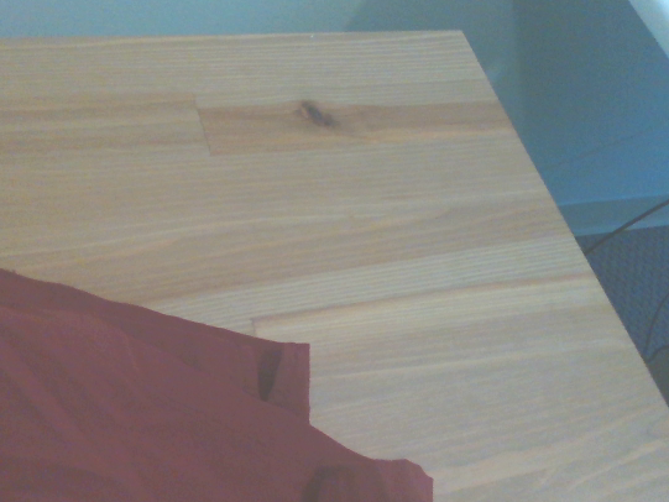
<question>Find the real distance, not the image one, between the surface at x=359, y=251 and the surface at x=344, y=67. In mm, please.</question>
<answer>130 mm.</answer>
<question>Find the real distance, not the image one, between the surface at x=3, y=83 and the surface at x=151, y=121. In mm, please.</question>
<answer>74 mm.</answer>
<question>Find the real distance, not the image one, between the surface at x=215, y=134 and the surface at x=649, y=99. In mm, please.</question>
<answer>923 mm.</answer>
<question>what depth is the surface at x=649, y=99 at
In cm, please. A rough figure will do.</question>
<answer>113 cm.</answer>
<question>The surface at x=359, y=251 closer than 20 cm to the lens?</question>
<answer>No.</answer>
